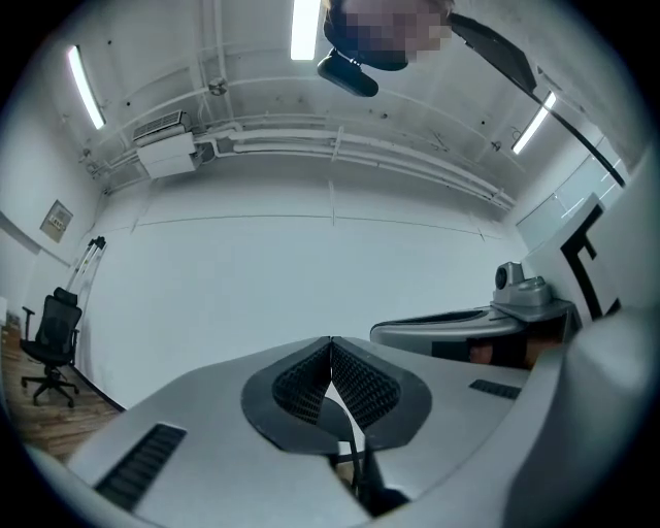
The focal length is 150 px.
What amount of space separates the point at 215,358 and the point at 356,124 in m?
2.88

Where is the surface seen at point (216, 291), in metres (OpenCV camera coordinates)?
(-0.917, 0.231, 1.085)

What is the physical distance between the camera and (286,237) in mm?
1387

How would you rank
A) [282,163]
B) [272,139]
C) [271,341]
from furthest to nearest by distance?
[282,163], [272,139], [271,341]

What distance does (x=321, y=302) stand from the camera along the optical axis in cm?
118.8

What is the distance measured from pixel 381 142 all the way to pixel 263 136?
121.6 cm

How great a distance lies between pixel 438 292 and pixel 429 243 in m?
0.59

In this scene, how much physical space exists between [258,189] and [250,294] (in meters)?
1.21

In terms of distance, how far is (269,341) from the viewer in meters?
1.00

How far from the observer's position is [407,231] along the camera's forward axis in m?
1.67

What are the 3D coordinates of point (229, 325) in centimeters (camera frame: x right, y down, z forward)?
(-74.9, 46.9, 100.1)

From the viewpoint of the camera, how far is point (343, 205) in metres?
1.67

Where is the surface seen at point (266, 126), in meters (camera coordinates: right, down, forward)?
(-0.765, -1.659, 1.451)

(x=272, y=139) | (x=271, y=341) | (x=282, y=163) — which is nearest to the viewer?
(x=271, y=341)

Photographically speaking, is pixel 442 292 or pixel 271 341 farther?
pixel 442 292

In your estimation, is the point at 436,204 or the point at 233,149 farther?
the point at 436,204

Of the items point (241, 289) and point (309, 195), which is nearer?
point (241, 289)

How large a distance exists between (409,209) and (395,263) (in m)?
0.91

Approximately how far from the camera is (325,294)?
4.007ft

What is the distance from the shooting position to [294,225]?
1457 mm

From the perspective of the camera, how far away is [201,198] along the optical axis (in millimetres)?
1442

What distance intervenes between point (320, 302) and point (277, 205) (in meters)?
1.08

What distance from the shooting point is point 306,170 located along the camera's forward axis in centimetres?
185.7
